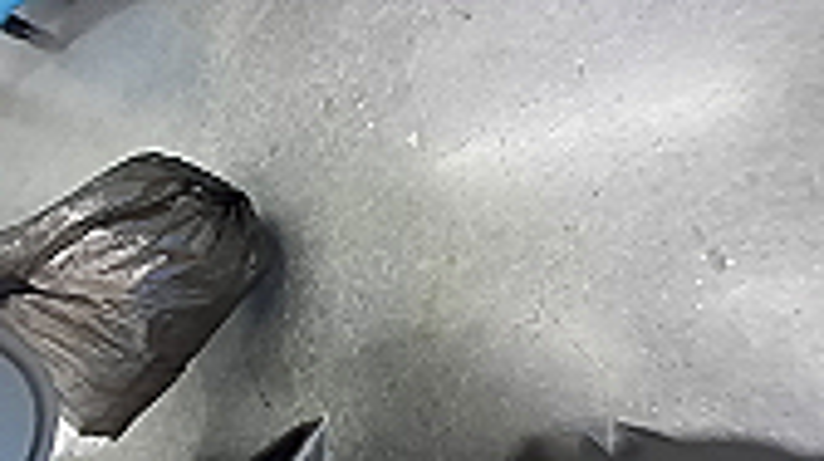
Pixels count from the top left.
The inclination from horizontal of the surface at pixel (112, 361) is 52°.
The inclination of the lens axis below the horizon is 58°.
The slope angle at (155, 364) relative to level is 73°.
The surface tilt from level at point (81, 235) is 34°.
